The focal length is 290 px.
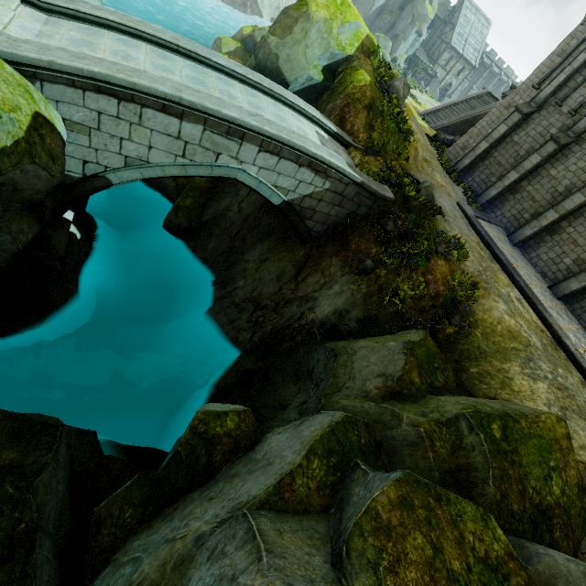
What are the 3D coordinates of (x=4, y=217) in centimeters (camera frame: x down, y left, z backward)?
(-161, 614, -623)

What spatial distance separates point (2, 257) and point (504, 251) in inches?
741

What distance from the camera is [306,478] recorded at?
207 inches

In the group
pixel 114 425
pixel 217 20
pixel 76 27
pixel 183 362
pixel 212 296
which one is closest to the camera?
pixel 76 27

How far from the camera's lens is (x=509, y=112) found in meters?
17.5

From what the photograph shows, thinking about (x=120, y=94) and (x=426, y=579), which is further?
(x=120, y=94)

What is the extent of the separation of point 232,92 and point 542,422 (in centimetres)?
1214

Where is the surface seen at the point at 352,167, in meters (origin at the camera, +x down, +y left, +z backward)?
(-4.39, -2.06, -10.23)

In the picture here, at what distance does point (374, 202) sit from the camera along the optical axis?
11516mm

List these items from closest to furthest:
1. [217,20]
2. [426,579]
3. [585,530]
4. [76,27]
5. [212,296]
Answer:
[426,579] → [585,530] → [76,27] → [212,296] → [217,20]

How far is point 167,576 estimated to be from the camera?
427 cm

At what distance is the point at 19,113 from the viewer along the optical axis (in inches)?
226

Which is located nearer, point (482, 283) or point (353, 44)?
point (482, 283)

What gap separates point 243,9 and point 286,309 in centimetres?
6045

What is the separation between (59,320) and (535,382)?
54.0 ft

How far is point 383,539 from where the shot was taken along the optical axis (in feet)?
12.1

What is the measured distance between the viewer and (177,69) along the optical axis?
8344 millimetres

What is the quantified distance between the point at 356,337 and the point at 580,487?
674cm

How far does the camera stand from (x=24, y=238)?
6.80m

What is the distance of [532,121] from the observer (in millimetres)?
16484

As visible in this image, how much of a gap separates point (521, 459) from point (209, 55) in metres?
13.4

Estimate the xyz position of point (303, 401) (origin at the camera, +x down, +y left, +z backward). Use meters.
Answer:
(3.60, -0.35, -9.73)

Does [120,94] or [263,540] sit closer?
[263,540]
